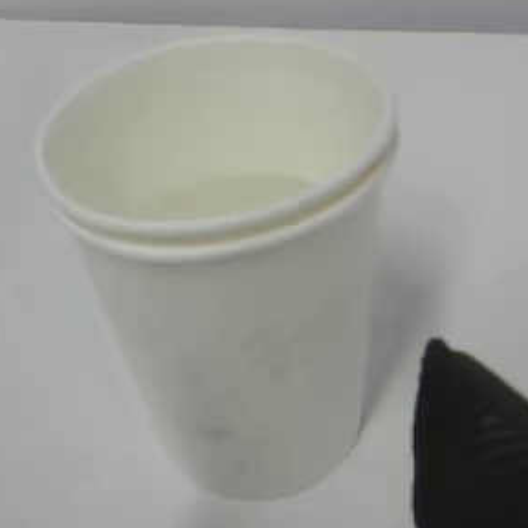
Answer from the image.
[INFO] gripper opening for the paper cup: 6 centimetres
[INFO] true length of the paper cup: 10 centimetres
